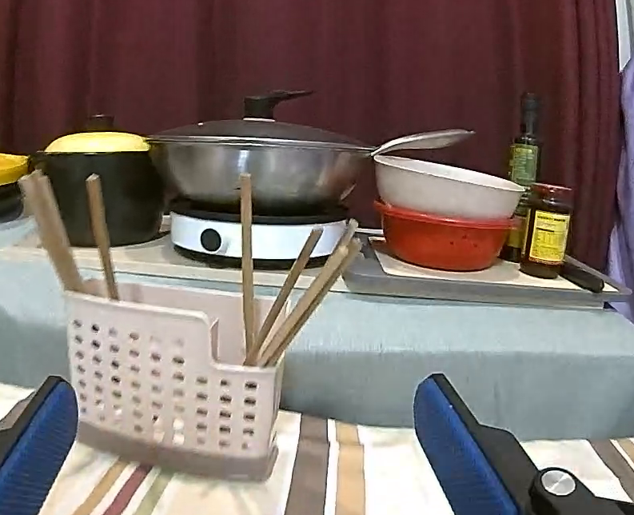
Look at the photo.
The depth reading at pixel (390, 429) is 51.1 centimeters.
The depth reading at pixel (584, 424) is 51.6 centimeters.
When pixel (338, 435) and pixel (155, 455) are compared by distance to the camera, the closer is pixel (155, 455).
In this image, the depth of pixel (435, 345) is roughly 52.5 centimeters.
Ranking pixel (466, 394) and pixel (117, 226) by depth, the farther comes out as pixel (117, 226).
